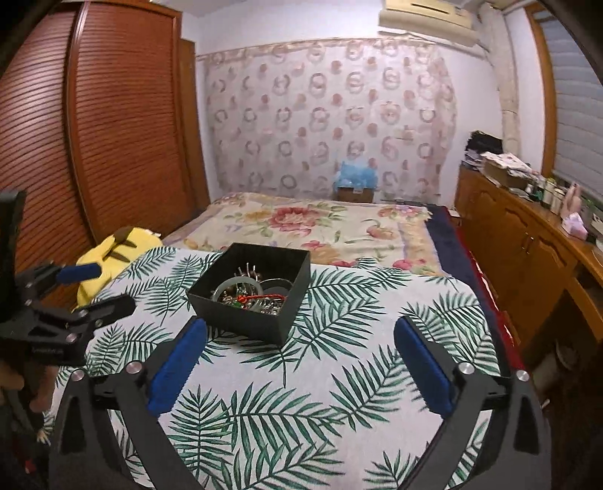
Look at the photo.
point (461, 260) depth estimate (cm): 83
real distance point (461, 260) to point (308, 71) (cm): 186
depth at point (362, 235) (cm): 107
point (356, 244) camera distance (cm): 100
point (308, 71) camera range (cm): 155
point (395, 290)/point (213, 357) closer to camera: point (213, 357)
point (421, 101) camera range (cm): 145
